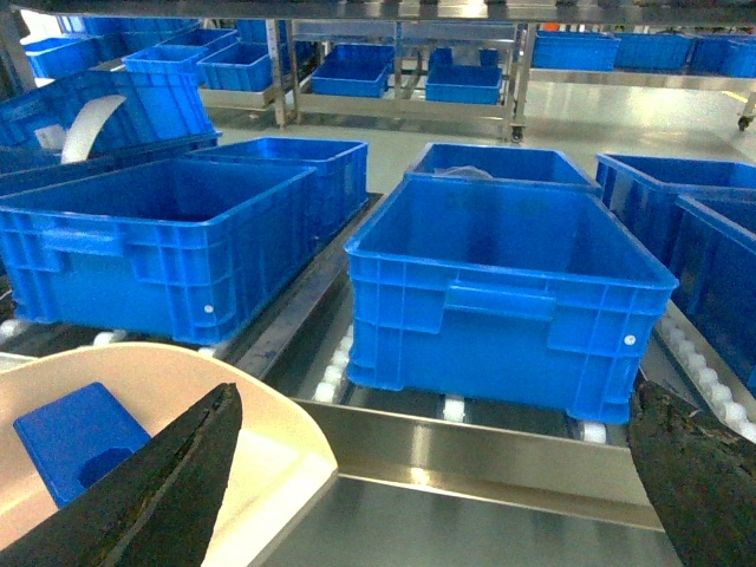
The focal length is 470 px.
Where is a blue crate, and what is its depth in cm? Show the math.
Pixel: (500, 292)
Endpoints: (350, 270), (658, 317)
Size in the image = sqrt((658 - 350)^2 + (317 - 270)^2) = 312 px
Real size ≈ 30.2 cm
Distance = focal length * real size / size in the image = 470 * 30.2 / 312 = 45.5 cm
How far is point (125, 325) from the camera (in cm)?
62.5
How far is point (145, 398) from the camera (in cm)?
30.4
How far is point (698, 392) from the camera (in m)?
0.605
